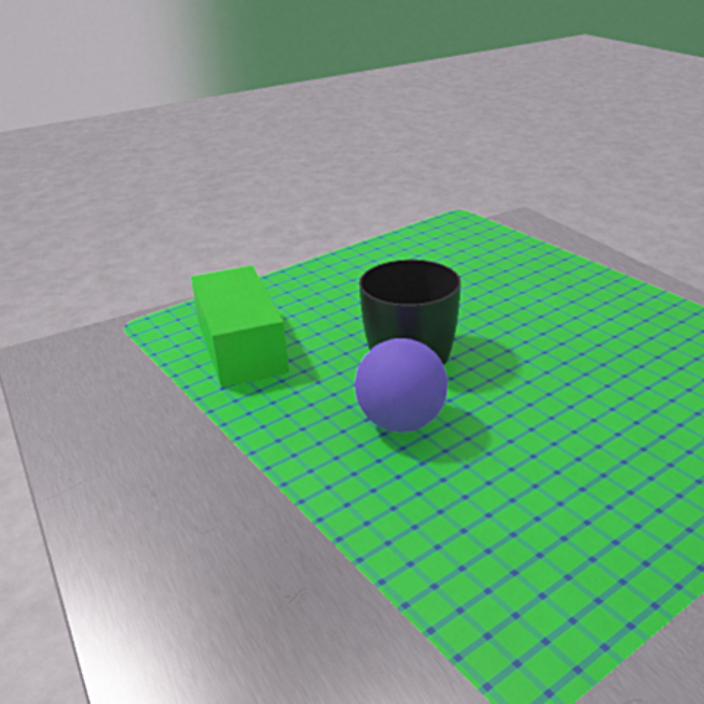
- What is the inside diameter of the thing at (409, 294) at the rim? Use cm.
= 7.7
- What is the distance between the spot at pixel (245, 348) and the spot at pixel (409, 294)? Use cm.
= 15.1
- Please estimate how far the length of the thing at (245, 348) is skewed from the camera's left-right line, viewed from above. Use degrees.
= 71
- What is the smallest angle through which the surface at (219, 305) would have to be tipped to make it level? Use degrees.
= 0
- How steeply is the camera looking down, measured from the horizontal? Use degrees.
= 32
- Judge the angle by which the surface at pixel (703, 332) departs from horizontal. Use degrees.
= 0
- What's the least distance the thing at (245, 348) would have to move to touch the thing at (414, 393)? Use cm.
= 8.1
